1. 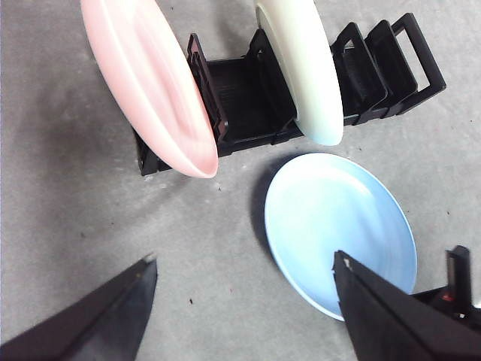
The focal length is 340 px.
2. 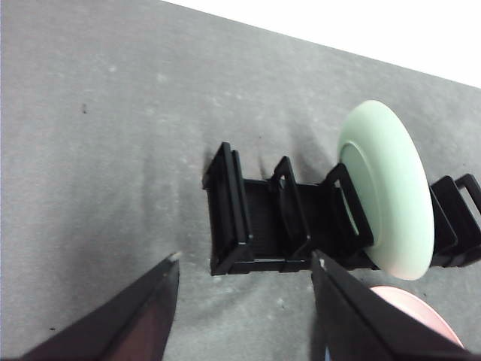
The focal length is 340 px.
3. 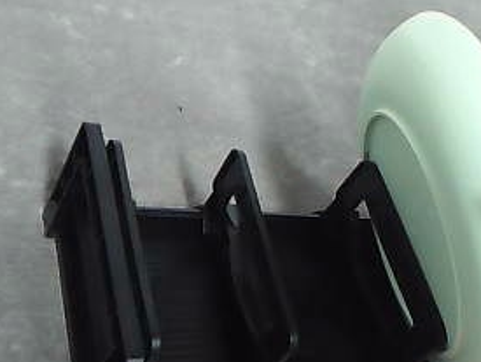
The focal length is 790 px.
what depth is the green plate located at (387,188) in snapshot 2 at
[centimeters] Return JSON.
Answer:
{"value_cm": 31}
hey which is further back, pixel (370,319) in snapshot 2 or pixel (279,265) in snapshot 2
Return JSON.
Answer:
{"value": "pixel (279,265) in snapshot 2"}
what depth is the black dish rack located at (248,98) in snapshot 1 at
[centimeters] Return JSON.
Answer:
{"value_cm": 43}
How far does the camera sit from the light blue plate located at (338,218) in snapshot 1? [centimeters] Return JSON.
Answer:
{"value_cm": 44}
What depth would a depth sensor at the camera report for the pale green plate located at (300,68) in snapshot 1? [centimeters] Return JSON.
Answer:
{"value_cm": 28}
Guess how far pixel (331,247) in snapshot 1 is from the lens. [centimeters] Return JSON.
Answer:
{"value_cm": 42}
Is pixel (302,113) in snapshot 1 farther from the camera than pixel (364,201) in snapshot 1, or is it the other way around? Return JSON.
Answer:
{"value": "pixel (364,201) in snapshot 1"}
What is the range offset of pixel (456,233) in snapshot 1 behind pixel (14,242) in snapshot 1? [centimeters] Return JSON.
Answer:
{"value_cm": 19}
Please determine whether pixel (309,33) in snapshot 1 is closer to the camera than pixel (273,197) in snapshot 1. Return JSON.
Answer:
{"value": true}
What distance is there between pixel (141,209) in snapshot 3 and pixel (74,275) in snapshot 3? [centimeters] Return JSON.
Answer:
{"value_cm": 6}
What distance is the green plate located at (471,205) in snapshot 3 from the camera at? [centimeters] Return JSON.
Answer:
{"value_cm": 31}
